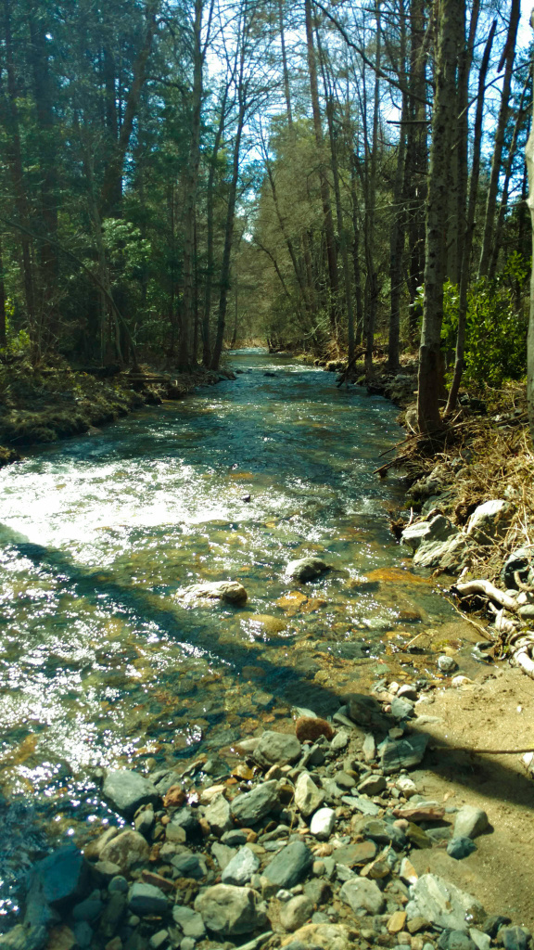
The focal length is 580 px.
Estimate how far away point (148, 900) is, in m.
2.115
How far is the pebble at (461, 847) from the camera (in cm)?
221.8
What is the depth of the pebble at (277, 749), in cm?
290.0
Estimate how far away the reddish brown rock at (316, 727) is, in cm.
304.5
